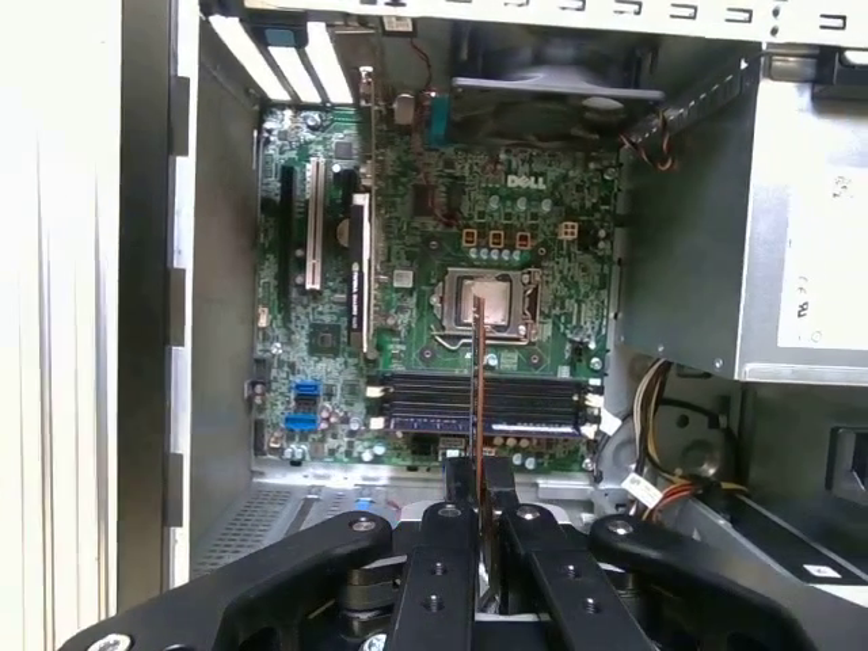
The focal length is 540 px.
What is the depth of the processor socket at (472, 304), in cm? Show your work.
True span ≈ 7.2 cm
Edges: (433, 304), (537, 306)
Span in pixels = √((537 - 433)² + (306 - 304)²) = 104 px
Distance from the camera = focal length × true span / span in pixels = 540 × 7.2 / 104 = 37.4 cm
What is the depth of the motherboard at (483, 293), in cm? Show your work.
True span ≈ 24.4 cm
Edges: (257, 283), (608, 300)
Span in pixels = √((608 - 257)² + (300 - 283)²) = 351 px
Distance from the camera = focal length × true span / span in pixels = 540 × 24.4 / 351 = 37.5 cm
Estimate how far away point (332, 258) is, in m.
0.365
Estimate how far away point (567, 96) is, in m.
0.235
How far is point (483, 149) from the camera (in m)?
0.367
